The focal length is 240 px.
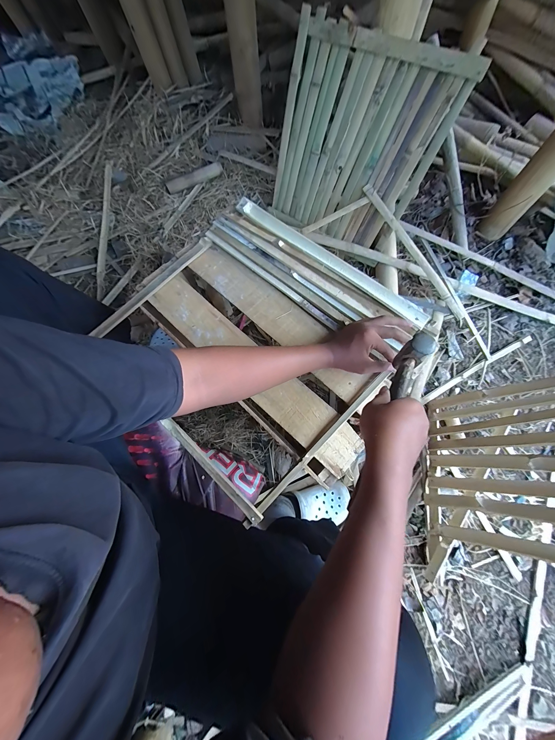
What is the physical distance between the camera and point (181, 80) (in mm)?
1185

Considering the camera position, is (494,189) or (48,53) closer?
(494,189)

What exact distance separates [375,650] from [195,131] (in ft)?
4.91

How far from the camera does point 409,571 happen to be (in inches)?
27.59

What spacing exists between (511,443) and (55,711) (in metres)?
0.80

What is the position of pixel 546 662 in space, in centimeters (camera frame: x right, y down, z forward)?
(70.2, 76.4, 63.6)

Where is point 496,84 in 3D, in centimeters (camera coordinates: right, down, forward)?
(88.4, -115.6, 98.2)

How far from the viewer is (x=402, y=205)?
778 millimetres

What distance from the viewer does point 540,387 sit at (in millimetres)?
556

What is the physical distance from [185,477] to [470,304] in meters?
1.08

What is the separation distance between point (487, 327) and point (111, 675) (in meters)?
1.16

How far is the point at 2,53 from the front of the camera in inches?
44.79

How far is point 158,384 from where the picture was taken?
0.926ft

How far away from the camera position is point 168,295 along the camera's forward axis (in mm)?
547

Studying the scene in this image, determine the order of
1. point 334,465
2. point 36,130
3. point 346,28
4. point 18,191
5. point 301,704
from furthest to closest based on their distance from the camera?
point 36,130
point 18,191
point 346,28
point 334,465
point 301,704

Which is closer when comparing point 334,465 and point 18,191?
point 334,465

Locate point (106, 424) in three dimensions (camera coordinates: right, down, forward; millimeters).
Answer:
(-178, 56, 254)

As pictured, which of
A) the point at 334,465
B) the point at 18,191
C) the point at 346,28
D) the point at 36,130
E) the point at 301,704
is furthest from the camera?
the point at 36,130

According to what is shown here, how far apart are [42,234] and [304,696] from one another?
4.536 ft

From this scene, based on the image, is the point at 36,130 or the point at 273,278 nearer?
the point at 273,278

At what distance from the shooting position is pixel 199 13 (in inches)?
45.27

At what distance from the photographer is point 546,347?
841 millimetres

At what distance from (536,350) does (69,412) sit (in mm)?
1256
